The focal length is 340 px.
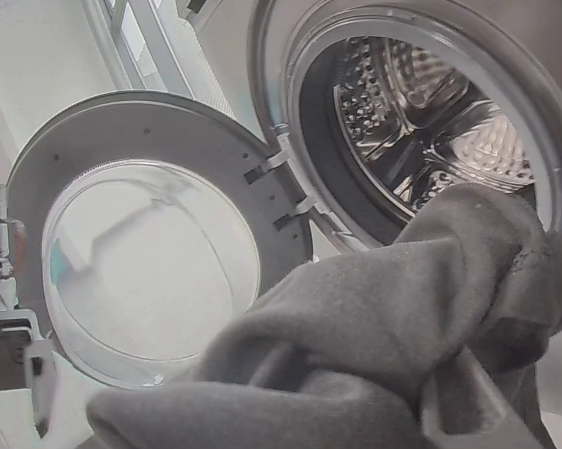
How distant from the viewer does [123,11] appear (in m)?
2.911

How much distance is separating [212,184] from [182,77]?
2.456m

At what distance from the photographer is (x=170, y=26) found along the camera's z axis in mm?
2287

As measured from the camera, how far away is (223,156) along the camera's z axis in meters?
0.443

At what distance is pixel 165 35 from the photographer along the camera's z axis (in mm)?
2444

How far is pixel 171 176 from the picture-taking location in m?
0.444

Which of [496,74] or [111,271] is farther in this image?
[111,271]

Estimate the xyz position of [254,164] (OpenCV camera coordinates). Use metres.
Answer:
(-0.036, -0.076, 0.451)

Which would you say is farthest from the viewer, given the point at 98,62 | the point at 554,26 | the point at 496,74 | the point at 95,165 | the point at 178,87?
the point at 98,62

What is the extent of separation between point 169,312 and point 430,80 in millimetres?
566

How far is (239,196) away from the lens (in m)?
0.462

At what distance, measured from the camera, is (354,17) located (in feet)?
0.745

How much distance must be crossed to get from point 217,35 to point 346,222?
309mm

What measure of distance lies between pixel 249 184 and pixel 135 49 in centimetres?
350.8

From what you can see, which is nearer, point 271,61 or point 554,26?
point 554,26

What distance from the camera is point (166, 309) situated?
50.0 centimetres

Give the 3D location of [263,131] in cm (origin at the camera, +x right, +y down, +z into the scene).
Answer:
(-2.7, -12.9, 47.4)

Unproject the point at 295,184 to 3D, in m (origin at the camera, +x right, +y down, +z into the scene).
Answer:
(0.020, -0.055, 0.485)

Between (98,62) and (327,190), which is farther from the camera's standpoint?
(98,62)

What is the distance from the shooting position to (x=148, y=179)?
441 millimetres

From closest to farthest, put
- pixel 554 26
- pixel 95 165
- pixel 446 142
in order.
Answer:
1. pixel 554 26
2. pixel 95 165
3. pixel 446 142

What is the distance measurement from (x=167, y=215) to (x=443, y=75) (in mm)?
487

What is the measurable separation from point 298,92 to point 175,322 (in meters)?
0.363
